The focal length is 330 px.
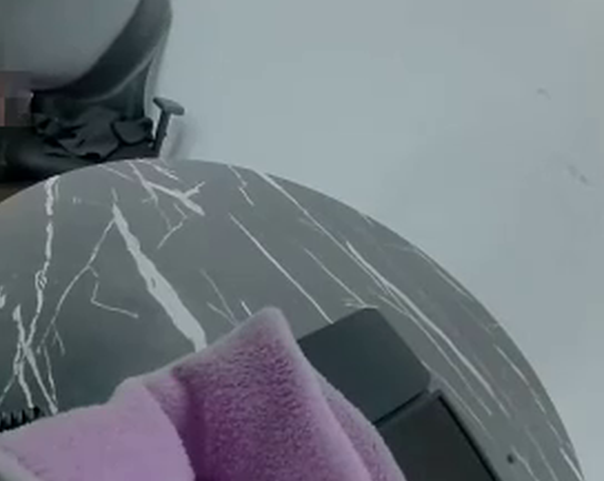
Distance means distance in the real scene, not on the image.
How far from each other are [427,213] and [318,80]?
1.381 feet

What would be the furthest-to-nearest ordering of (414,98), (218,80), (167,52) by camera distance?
(167,52) > (218,80) > (414,98)

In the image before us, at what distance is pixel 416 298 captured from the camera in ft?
1.601

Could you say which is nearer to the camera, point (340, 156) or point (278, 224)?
point (278, 224)

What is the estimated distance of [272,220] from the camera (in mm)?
453

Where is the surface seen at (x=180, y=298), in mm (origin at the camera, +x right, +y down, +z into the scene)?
(-93, 44, 250)

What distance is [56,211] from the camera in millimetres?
260

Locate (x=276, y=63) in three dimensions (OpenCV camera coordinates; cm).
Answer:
(-4.6, -49.9, 95.8)

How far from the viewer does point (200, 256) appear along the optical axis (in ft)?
1.019

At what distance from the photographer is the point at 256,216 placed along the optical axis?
443 millimetres

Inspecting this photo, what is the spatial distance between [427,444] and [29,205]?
1.142 feet

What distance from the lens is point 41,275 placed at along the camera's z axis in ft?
0.631

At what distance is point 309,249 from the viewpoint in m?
0.435

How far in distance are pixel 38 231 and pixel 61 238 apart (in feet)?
0.071

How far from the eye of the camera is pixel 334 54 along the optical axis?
0.846m

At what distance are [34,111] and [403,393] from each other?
1.442 m

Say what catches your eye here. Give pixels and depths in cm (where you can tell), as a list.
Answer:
- cloth (205, 428)
- desk phone (451, 428): 13.1 cm

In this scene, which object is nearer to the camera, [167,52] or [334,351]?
[334,351]
